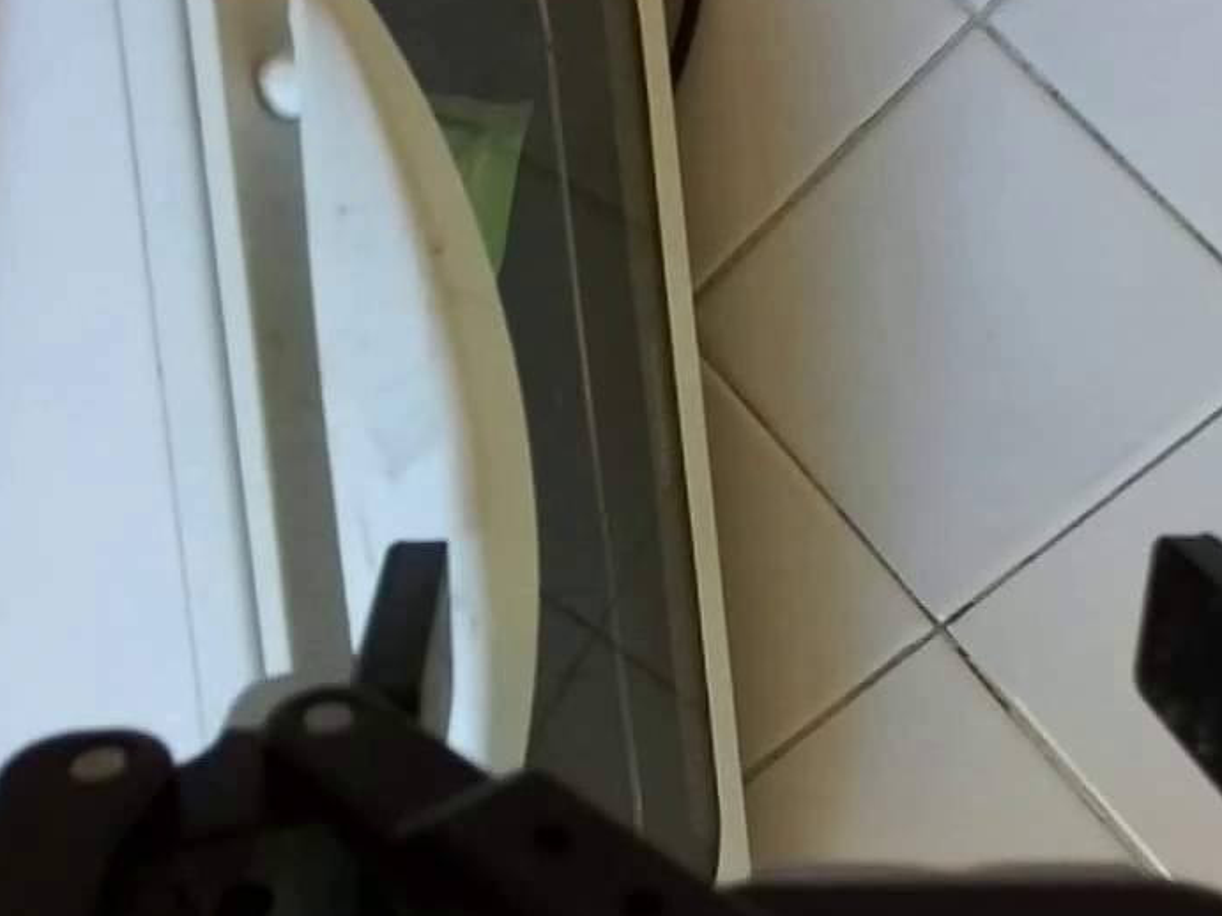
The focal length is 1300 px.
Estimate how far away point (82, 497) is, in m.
0.197
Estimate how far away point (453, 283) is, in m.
0.173
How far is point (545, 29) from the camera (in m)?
0.296
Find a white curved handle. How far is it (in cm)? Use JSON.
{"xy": [411, 328], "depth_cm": 17.1}
